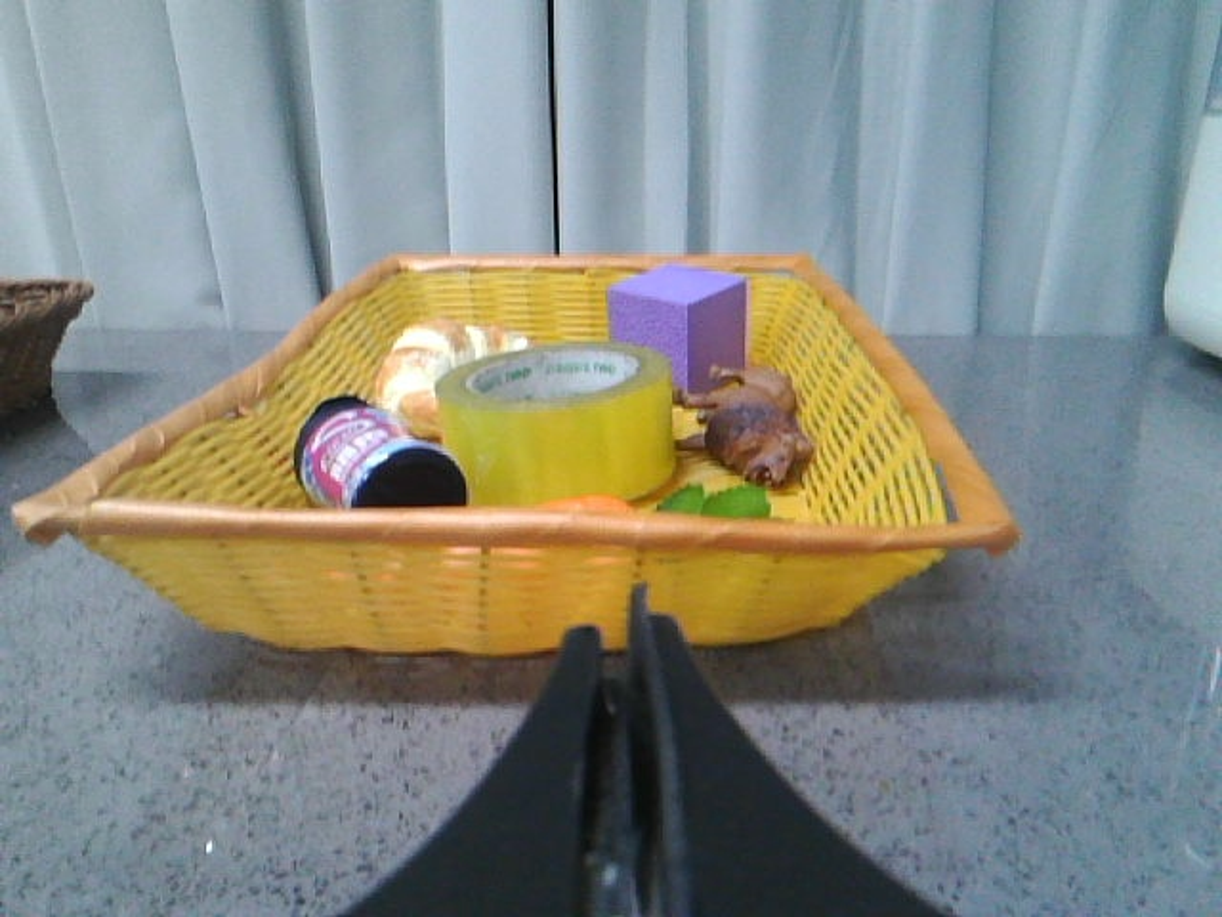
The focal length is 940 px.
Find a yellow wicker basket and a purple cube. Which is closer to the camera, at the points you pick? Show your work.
Yellow wicker basket: at (426, 591), depth: about 28.3 cm
Purple cube: at (680, 310), depth: about 51.7 cm
Comparison: 28.3 < 51.7
Closer: yellow wicker basket
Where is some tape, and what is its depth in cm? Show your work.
Position in the image: (548, 421)
Edge pixels: (443, 429), (670, 416)
Size in the image = sqrt((670 - 443)^2 + (429 - 416)^2) = 227 px
Actual size: about 10.1 cm
Depth = focal length * actual size / size in the image = 940 * 10.1 / 227 = 41.8 cm
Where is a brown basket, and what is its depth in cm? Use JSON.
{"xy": [35, 306], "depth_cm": 55.0}
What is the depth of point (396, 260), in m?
0.615
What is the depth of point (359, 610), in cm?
29.2
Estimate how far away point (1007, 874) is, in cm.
22.8
